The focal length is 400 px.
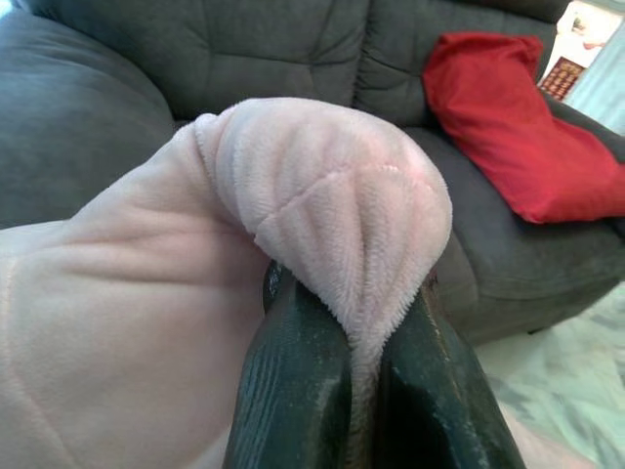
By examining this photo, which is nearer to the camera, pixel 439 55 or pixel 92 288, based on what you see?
pixel 92 288

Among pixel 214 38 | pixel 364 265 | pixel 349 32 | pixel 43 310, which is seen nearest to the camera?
pixel 364 265

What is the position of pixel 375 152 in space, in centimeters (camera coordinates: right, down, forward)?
(1.0, -1.4, 6.9)

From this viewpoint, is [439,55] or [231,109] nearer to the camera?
[231,109]

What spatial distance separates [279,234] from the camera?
0.07 meters

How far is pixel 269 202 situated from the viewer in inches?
2.78

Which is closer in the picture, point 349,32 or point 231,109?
point 231,109

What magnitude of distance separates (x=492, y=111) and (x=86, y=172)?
2.854 ft

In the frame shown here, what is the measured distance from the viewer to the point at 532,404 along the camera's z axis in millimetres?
1005

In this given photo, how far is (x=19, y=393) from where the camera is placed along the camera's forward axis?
89 mm

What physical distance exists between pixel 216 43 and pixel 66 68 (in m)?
0.29

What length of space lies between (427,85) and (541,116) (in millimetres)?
298

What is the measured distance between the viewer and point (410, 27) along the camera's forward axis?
926 millimetres

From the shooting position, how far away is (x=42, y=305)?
97mm

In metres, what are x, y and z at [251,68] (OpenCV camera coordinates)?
(-0.130, -0.326, 0.794)

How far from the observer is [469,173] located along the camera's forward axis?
2.848 feet

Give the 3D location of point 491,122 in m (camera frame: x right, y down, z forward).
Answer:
(0.395, -0.243, 0.884)

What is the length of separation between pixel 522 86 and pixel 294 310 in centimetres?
117.1

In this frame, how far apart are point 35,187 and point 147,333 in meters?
0.32

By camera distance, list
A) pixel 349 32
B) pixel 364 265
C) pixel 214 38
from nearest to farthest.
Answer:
1. pixel 364 265
2. pixel 214 38
3. pixel 349 32

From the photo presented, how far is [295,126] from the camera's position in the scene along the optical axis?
3.09 inches

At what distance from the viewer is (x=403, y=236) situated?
6.3cm

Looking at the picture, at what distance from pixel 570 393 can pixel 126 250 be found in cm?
129.1
